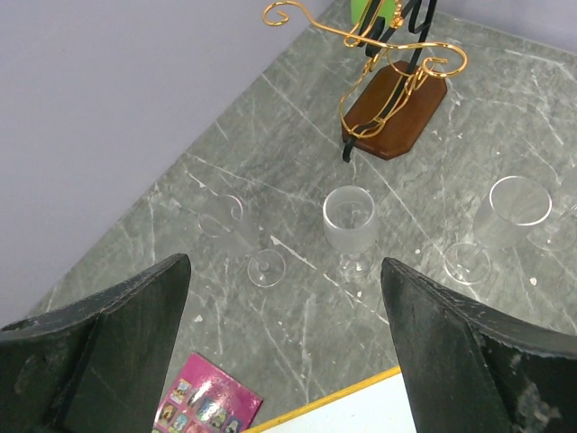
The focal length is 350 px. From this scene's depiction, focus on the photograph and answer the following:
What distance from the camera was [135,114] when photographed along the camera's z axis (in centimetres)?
59.8

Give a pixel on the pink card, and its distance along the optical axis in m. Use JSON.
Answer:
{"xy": [212, 402], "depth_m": 0.508}

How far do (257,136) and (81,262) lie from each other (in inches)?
16.24

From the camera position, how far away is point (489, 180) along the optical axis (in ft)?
1.865

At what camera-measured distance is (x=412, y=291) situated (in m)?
0.111

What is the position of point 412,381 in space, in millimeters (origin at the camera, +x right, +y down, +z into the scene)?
(40, 51, 111)

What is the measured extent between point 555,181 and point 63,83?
74.6 centimetres

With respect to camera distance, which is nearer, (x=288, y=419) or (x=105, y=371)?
(x=105, y=371)

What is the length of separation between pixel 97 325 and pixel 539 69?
0.807 metres

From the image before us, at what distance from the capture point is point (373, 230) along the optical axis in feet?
1.382

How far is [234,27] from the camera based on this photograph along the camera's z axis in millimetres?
657

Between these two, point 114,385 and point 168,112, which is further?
point 168,112

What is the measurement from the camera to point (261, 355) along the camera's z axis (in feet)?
1.731

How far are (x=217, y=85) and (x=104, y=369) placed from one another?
2.272ft

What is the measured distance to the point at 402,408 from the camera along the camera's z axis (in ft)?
1.194

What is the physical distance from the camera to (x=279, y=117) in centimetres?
71.0

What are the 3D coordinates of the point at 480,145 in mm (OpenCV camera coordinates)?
(328, -125, 597)

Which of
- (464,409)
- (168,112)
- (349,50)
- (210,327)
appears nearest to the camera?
(464,409)
